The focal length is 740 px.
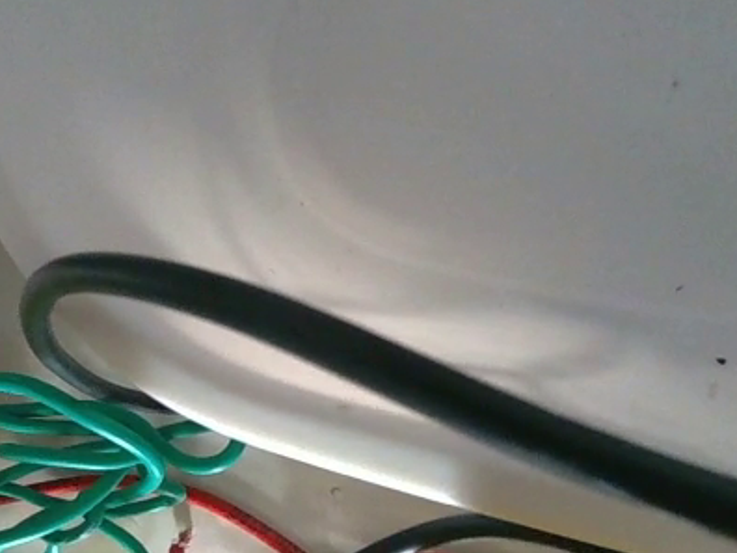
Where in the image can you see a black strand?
[436, 399]

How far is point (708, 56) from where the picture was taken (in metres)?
0.12

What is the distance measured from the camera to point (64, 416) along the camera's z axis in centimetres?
14.2

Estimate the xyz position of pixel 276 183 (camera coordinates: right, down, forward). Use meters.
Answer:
(-0.017, -0.017, 0.135)

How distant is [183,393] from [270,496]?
0.244 ft

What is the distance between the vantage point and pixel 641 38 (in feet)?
0.41

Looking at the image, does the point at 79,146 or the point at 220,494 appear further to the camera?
the point at 220,494

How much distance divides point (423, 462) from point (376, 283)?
0.219 feet

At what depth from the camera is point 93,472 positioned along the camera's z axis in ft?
0.47

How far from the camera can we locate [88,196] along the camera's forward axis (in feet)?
0.27

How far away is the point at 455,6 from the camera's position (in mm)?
129

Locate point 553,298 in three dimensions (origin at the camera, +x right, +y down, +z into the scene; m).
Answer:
(0.031, 0.004, 0.129)

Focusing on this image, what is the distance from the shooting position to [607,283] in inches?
5.00

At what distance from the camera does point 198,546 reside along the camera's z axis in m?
0.14

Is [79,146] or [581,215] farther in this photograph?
[581,215]

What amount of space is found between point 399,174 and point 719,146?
0.05 m

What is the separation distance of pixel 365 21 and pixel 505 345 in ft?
0.20

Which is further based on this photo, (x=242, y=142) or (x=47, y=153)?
(x=242, y=142)
